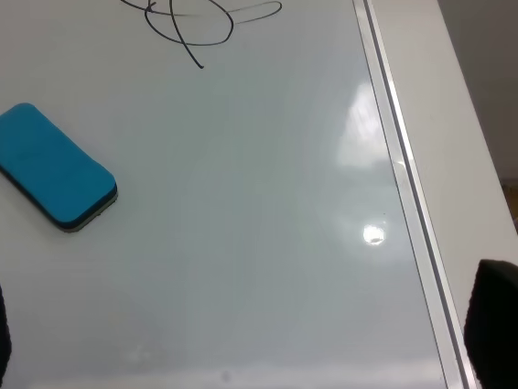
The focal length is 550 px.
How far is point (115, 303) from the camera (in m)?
0.360
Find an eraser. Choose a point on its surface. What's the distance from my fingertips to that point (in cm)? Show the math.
Where the fingertips would meet: pixel (244, 325), depth ≈ 12.0 cm
Eraser: pixel (47, 165), depth ≈ 39.6 cm
Ahead = object depth − fingertip depth = 39.6 − 12.0 = 27.6 cm
Right of the fingertips ≈ -13.0 cm
Down from the fingertips ≈ -4.4 cm
Distance = √(ahead² + right² + down²) = √(27.6² + (-13.0)² + (-4.4)²) = 30.8 cm
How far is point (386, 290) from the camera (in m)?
0.371
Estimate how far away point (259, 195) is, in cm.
41.0
